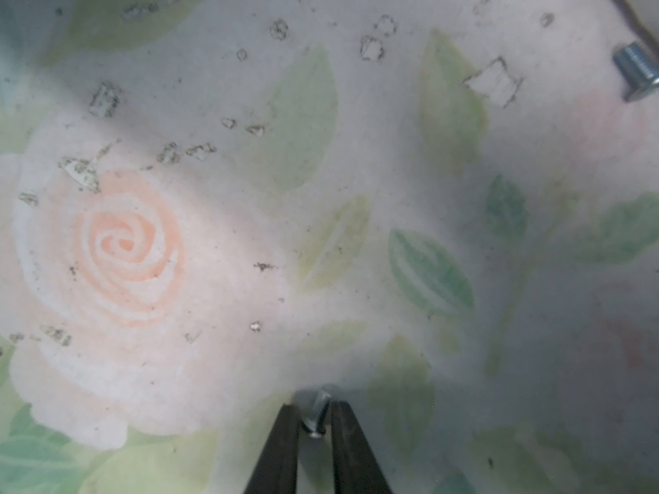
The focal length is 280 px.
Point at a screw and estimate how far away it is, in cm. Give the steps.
Position in the image: (314, 420)
Opposite edges: (311, 437), (321, 389)
Size in the image = √((321 − 311)² + (437 − 389)²) = 49 px
Physical size ≈ 1.6 cm
Depth = focal length × physical size ÷ size in the image = 280 × 1.6 ÷ 49 = 9.1 cm
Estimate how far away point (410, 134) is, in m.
0.095
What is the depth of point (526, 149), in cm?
9.4
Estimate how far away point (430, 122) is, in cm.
9.4
